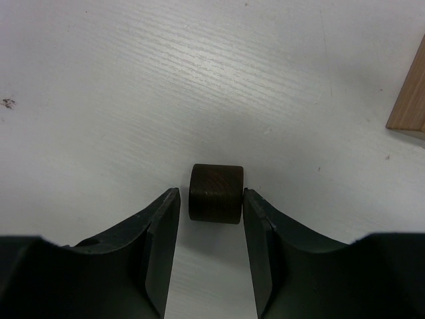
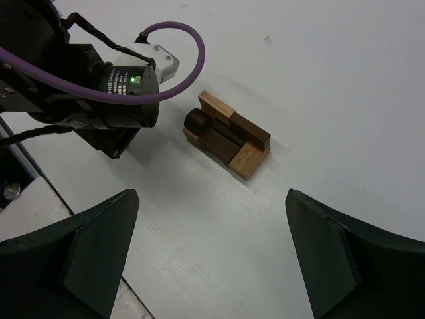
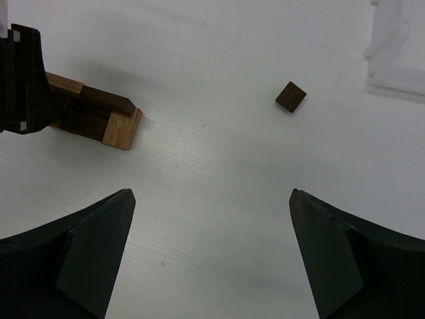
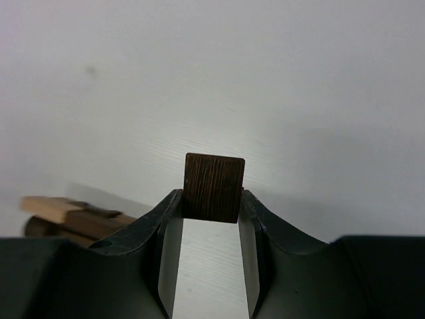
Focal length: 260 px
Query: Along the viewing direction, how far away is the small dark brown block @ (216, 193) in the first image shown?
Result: 144 millimeters
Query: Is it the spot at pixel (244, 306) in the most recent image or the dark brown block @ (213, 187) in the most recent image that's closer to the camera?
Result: the dark brown block @ (213, 187) in the most recent image
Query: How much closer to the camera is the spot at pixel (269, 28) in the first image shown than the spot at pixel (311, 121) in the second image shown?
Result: 250 millimeters
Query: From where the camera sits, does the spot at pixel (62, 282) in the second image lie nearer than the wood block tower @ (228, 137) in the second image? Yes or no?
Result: yes
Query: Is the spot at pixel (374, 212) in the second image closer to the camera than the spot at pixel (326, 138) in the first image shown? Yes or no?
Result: no
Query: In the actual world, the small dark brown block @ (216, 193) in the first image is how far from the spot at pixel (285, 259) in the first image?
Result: 81 millimeters
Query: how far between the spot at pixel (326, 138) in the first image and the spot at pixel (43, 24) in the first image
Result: 179 millimeters
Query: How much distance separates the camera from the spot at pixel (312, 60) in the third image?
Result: 381 millimeters
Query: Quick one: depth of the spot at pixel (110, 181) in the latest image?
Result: 319 millimeters
